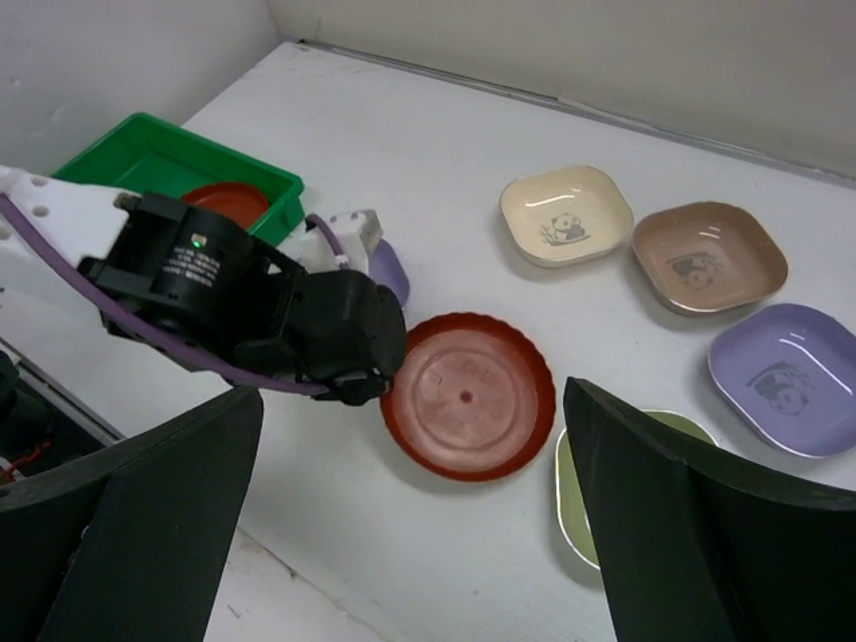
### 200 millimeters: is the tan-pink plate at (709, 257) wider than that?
No.

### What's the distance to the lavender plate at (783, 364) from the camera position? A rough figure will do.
52 centimeters.

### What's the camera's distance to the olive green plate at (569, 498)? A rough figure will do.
48 centimeters.

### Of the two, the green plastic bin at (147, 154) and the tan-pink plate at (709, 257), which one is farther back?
The green plastic bin.

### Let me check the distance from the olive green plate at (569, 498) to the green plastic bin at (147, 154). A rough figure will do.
82 centimeters.

